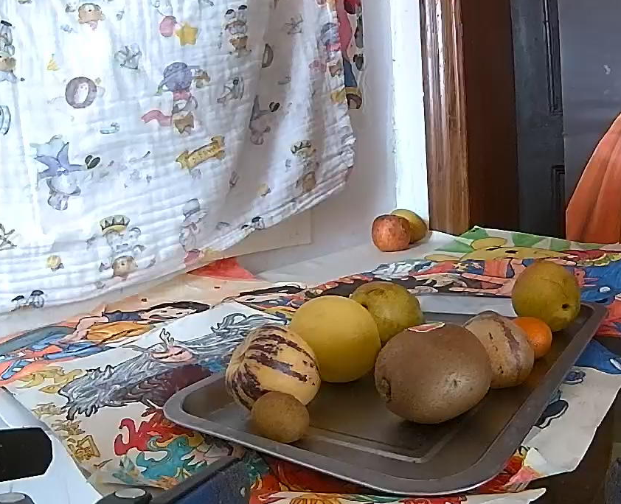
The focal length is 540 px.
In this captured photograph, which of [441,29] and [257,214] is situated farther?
[441,29]

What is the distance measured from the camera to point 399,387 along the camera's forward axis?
0.264 m

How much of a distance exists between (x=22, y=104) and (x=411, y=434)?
477 mm

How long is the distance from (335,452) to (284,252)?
0.545m

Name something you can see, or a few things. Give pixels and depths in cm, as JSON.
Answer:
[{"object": "striped melon", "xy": [272, 367], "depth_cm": 28.7}, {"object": "dark metal tray", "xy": [422, 448], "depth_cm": 25.0}, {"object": "brown kiwi", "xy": [434, 374], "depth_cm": 25.9}, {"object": "yellow round fruit", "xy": [337, 337], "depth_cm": 33.4}, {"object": "reddish fruit", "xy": [390, 232], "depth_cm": 83.8}, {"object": "small brown fruit", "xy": [279, 416], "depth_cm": 26.9}]

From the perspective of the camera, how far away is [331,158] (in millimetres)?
806

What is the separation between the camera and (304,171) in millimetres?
767

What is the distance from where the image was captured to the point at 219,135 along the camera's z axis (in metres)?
0.657

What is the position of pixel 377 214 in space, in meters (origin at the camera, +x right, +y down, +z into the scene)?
(0.115, -0.064, 0.945)

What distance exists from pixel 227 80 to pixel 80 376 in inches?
16.26

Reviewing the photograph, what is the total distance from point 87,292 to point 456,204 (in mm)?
606

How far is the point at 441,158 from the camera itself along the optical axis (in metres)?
0.906

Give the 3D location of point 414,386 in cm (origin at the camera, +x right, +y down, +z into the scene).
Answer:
(5.0, 6.5, 26.0)

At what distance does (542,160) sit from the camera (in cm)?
100.3

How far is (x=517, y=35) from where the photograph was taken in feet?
3.264

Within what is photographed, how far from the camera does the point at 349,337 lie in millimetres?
334

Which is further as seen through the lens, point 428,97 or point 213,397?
point 428,97

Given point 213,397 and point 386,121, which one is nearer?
point 213,397
